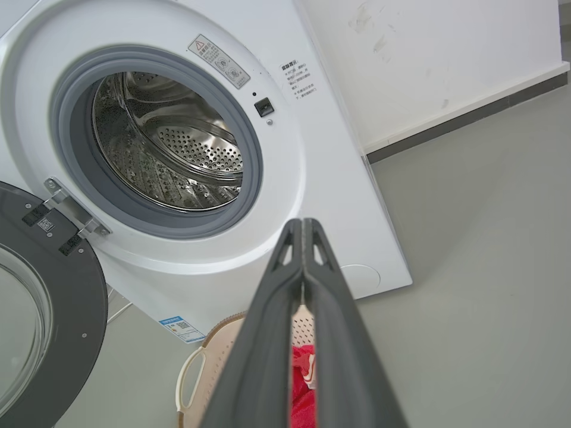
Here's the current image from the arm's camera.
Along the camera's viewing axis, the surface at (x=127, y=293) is 0.678 m out.
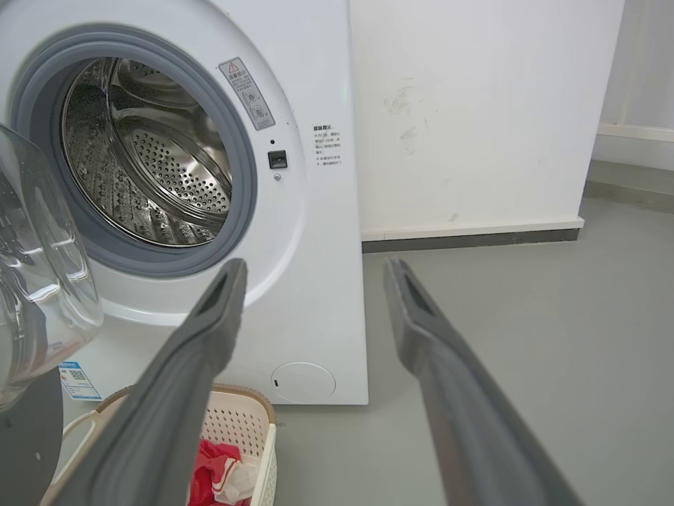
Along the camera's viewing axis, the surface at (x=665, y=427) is 0.591 m out.
